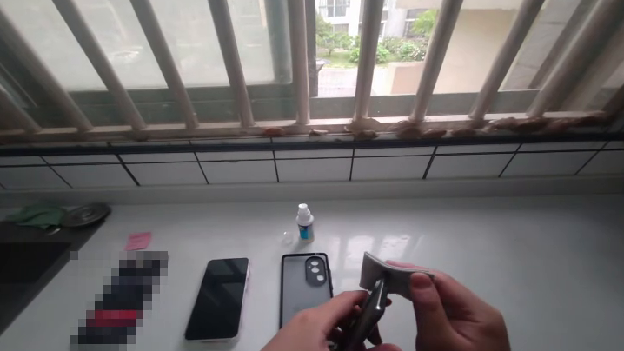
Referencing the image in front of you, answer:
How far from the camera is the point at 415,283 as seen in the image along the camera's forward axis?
25.1 centimetres

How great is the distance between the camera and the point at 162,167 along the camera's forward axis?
562mm

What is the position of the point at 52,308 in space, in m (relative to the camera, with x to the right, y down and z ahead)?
(-0.374, 0.255, 0.382)

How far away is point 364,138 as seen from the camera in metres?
0.505

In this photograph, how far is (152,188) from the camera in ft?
1.914

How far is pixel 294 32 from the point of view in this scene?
0.391 m

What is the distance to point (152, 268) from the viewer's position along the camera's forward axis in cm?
43.2

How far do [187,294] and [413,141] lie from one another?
49.9 centimetres

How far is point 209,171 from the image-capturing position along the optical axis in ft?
1.843

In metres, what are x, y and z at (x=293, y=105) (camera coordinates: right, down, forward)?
(-0.034, -0.162, 0.484)

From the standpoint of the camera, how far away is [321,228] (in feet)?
1.850

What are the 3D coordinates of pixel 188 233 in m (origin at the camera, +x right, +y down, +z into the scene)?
(-0.236, 0.148, 0.518)

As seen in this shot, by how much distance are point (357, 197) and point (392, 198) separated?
0.085 metres

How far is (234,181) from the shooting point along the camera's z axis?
1.902 feet

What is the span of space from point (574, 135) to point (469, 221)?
10.67 inches

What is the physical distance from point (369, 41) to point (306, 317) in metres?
0.461
